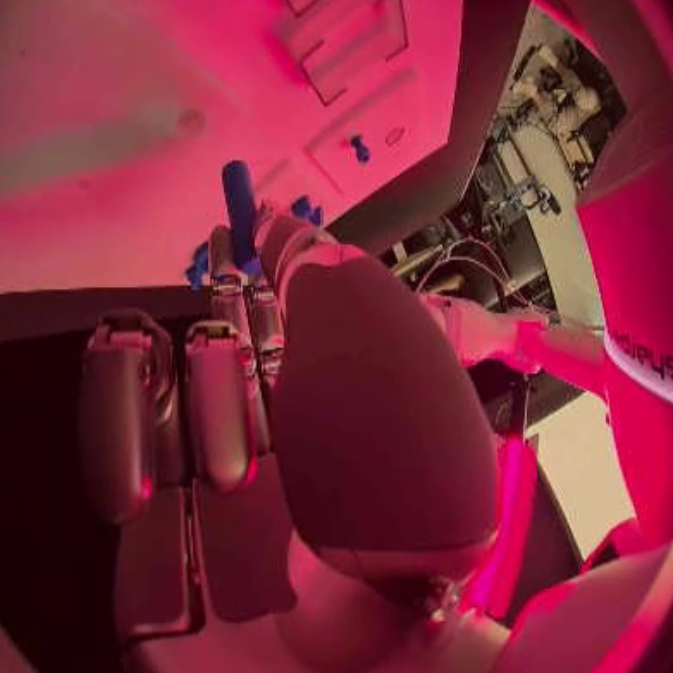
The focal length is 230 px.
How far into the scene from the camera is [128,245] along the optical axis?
14.8cm

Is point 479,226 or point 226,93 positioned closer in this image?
point 226,93

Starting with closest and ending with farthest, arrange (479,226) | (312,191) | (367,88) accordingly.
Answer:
(367,88), (312,191), (479,226)

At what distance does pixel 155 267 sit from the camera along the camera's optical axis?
0.201 m

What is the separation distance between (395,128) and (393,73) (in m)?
0.064

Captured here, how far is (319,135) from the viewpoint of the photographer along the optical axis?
0.552 ft

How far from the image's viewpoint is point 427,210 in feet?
1.764

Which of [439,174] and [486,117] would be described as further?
[439,174]

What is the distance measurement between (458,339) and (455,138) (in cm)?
28.3

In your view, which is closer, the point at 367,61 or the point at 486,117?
the point at 367,61

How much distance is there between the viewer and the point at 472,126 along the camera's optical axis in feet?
0.839

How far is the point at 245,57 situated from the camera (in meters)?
0.083

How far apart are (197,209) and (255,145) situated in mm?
73

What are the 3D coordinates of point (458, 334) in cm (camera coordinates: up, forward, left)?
(-0.1, 41.8, -23.6)

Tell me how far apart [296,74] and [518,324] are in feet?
1.815

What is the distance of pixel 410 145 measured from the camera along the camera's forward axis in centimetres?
24.0

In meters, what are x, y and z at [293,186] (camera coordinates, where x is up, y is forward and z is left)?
(0.123, 0.214, 0.042)

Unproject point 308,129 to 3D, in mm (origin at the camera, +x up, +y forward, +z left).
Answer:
(135, 158, 20)

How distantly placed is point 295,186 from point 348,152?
0.062m

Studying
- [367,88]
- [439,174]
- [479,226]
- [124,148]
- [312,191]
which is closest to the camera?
[124,148]

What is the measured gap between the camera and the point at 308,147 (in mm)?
176

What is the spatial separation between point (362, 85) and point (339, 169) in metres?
0.089

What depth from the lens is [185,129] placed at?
0.330 feet
